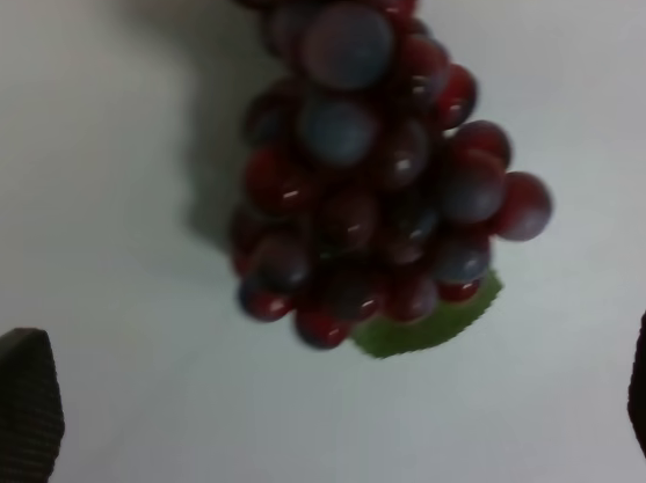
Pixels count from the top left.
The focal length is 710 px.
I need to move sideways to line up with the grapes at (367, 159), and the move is 0.008 m to the right.
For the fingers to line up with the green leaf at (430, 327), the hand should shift 0.034 m to the right.
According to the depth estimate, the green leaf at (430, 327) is 0.240 m from the camera.
